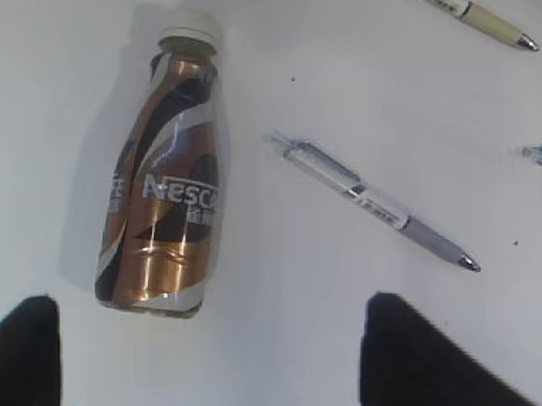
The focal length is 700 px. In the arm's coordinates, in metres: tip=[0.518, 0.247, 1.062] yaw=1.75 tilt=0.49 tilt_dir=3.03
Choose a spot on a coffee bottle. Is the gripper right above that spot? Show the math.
Coffee bottle: pixel (167, 185)
Spot straight below the gripper: (136, 270)
Offset right in the image ≈ 0.014 m
Offset up in the image ≈ 0.041 m
Image right, in the arm's axes = (cos(yaw), sin(yaw)) = (cos(1.75), sin(1.75)) = (-0.178, 0.984)
Image up, in the arm's axes = (-sin(yaw), cos(yaw)) = (-0.984, -0.178)
Move = offset right * image right + offset up * image up = 0.014 * (-0.178, 0.984) + 0.041 * (-0.984, -0.178) = (-0.043, 0.006) m
New position = tip + move = (0.518, 0.247) + (-0.043, 0.006) = (0.475, 0.253) m
Length of the move = sqrt((-0.043)^2 + 0.006^2) = 0.043 m
Lined up (within 0.02 m)? 0.043 >= 0.02, so no
